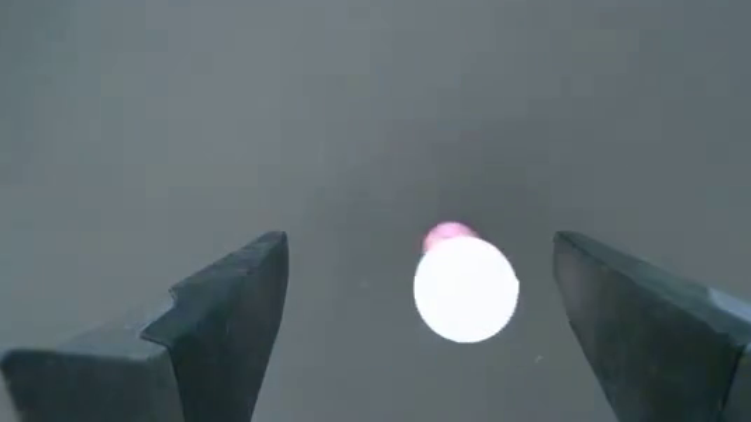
The width of the pink bottle is 2.7 centimeters.
The scene depth at the pink bottle is 11.8 centimeters.
